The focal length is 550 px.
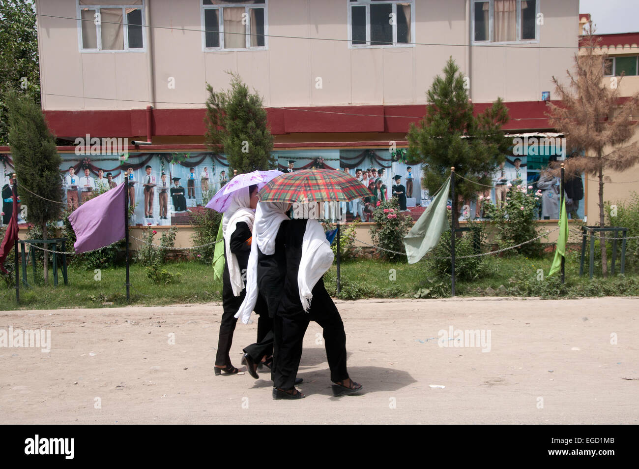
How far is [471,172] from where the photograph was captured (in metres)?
11.3

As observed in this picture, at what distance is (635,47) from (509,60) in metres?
5.81

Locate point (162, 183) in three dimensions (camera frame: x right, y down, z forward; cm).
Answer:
(-398, -129, 1400)

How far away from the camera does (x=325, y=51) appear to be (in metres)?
16.2

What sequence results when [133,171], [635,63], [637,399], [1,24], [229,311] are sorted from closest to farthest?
[637,399]
[229,311]
[133,171]
[635,63]
[1,24]

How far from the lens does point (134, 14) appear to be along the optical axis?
1648cm

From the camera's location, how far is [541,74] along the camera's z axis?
16125 mm

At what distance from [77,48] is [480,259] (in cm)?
1329

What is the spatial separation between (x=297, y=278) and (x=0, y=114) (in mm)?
20845

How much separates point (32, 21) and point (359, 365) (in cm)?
2476

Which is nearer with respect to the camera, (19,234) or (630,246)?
(630,246)

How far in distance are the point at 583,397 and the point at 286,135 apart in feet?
41.1

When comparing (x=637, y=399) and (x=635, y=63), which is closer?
(x=637, y=399)

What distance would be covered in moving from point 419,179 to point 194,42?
801 cm

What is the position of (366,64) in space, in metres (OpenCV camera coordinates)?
(1.39, -5.01, 16.23)

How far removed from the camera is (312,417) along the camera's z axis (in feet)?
15.7

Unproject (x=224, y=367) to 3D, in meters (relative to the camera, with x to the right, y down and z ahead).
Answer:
(-1.05, 1.48, 6.12)

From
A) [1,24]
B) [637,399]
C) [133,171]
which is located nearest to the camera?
[637,399]

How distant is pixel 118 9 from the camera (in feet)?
54.2

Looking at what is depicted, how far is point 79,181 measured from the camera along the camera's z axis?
1398cm

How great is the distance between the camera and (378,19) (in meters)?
16.3

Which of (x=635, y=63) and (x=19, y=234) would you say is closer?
(x=19, y=234)

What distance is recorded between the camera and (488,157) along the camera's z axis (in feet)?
36.3
